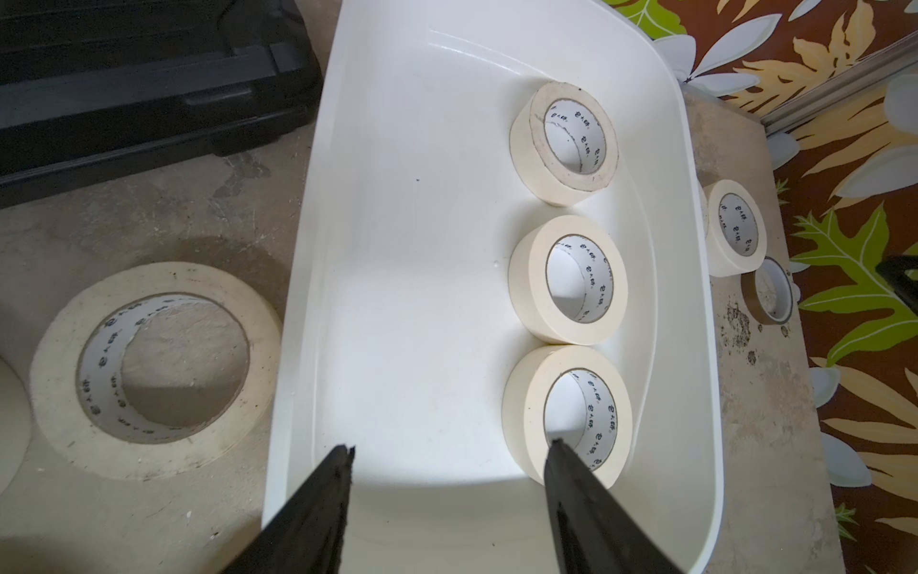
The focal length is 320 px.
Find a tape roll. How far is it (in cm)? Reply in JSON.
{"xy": [562, 134], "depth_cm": 37.8}
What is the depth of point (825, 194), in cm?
54.3
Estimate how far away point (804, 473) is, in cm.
43.5
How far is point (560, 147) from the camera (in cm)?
37.3
